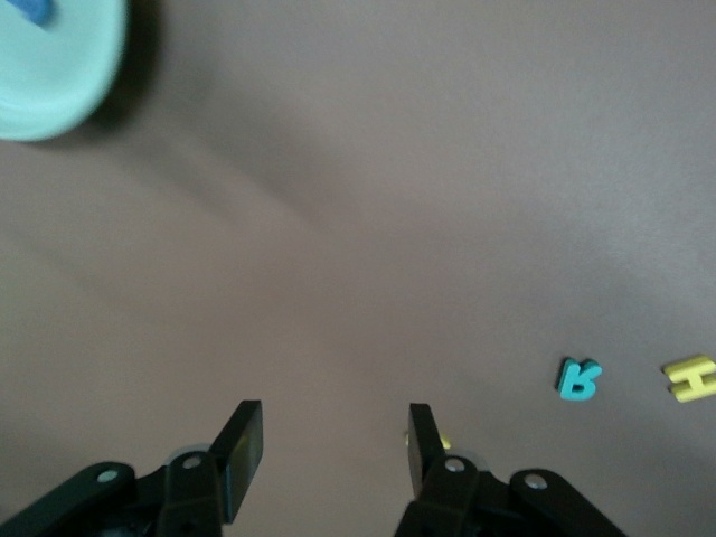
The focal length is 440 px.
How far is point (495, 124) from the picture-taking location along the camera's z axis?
10.84 inches

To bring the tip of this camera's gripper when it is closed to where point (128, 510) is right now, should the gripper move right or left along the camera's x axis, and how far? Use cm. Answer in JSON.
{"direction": "left", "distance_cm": 4.5}

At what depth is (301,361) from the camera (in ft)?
1.22

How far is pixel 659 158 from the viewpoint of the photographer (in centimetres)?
27.2

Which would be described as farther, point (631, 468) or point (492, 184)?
point (631, 468)

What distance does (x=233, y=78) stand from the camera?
28.2 centimetres

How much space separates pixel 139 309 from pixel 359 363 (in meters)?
0.19

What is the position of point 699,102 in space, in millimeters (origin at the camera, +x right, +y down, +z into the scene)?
(202, -102, 257)

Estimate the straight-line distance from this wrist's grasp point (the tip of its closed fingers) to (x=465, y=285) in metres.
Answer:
0.19

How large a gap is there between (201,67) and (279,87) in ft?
0.17

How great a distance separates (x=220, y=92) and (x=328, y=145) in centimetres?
7.9

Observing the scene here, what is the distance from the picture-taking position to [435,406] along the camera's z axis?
37.7cm

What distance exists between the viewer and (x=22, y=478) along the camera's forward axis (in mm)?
486

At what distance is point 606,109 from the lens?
0.26 meters

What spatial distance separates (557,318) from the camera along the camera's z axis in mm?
327

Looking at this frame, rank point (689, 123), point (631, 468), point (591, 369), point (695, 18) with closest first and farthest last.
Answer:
point (695, 18) < point (689, 123) < point (591, 369) < point (631, 468)

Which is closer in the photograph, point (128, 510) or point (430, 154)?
point (128, 510)

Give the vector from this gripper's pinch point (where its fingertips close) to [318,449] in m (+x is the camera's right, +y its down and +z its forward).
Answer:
(-0.031, 0.106, 0.250)

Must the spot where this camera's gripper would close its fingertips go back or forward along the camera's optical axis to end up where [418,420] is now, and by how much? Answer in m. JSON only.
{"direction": "back", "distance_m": 0.020}

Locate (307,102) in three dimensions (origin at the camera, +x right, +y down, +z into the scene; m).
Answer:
(-0.036, -0.112, 0.283)

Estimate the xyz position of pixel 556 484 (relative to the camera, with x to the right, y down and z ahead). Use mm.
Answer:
(48, 52, 105)

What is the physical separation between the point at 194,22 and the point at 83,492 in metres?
0.27

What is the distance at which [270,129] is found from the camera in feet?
0.96

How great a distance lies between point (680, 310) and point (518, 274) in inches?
4.75

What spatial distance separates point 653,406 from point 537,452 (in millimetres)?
102

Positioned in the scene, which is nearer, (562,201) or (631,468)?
(562,201)

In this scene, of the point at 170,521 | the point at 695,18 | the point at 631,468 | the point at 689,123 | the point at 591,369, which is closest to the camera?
the point at 170,521
